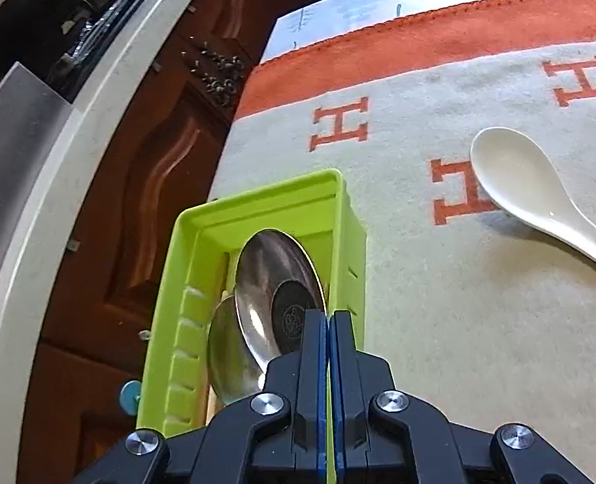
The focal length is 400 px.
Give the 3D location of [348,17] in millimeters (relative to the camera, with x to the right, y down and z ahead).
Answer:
(48, -225, 354)

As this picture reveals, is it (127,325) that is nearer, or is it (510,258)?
(510,258)

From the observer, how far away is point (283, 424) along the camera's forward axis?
0.08 meters

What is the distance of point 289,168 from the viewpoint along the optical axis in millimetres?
290

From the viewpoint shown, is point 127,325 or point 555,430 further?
point 127,325

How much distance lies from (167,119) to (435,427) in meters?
0.47

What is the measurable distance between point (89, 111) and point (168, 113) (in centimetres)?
13.1

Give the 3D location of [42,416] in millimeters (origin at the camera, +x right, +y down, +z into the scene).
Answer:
(-229, 156, 278)

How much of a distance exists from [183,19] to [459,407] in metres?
0.55

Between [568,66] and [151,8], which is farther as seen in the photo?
[151,8]

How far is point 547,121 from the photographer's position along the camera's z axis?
0.19 metres

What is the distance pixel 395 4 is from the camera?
328mm

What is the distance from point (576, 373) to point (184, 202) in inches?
17.19

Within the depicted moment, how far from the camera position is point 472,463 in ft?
0.21

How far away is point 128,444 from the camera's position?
0.221ft

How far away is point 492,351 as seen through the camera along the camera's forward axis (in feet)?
0.54

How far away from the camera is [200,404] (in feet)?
0.75
